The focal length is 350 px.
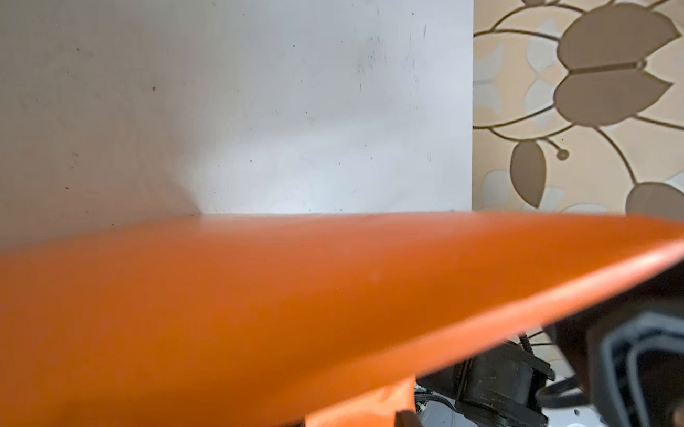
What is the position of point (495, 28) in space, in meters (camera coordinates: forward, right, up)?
(0.568, 0.247, 0.276)

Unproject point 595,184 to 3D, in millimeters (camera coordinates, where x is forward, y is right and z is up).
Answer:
(545, 400, 42)

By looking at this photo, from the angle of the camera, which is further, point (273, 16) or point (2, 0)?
point (273, 16)

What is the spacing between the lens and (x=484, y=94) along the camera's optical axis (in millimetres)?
607

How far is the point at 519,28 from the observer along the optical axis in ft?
1.800

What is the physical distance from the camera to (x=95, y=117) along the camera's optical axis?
160mm

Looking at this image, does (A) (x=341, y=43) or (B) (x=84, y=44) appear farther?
(A) (x=341, y=43)

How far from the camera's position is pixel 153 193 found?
18.1 centimetres

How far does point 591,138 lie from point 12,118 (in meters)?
0.646

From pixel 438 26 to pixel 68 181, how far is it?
1.354ft

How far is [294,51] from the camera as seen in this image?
0.250m

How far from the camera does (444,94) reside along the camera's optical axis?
1.513 feet

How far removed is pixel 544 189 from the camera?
0.592m

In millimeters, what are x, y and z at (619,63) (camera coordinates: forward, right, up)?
(488, 387, 195)

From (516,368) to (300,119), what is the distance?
0.325m

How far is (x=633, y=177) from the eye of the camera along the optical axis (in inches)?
20.24

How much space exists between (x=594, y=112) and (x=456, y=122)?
0.215m

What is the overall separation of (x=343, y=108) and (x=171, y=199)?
16.3 cm

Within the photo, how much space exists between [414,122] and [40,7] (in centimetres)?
32.9

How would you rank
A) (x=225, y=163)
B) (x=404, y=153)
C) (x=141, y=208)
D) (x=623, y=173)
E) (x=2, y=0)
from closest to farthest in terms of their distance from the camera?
(x=2, y=0)
(x=141, y=208)
(x=225, y=163)
(x=404, y=153)
(x=623, y=173)

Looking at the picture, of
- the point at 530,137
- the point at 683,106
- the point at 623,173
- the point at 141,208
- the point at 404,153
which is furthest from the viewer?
the point at 530,137

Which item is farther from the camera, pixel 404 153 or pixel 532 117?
pixel 532 117

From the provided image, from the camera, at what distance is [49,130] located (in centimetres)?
14.7
